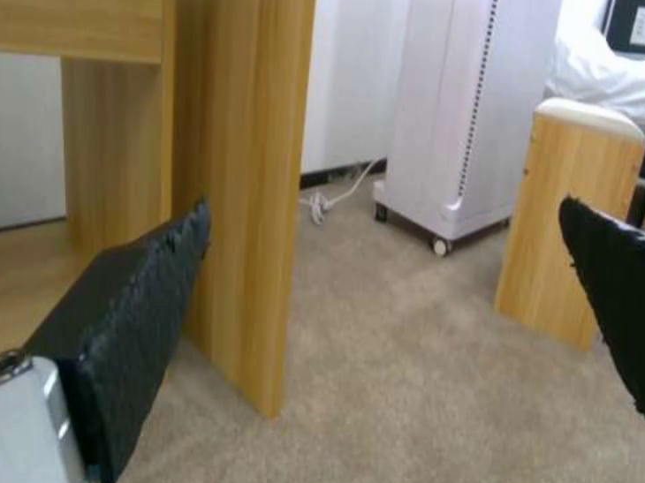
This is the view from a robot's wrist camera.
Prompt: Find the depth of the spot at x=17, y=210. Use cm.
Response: 97.6 centimetres

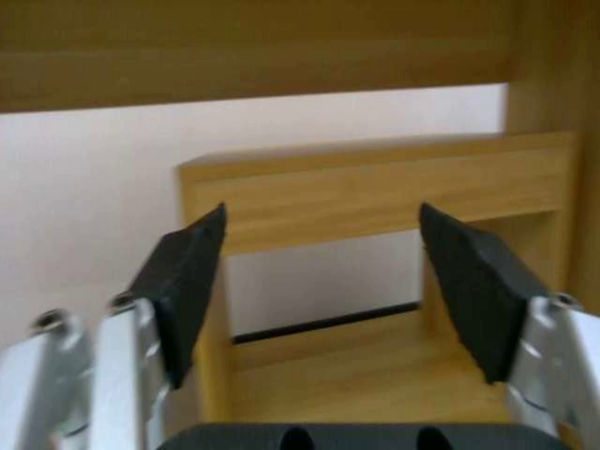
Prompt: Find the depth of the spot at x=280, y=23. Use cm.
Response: 53.9 centimetres

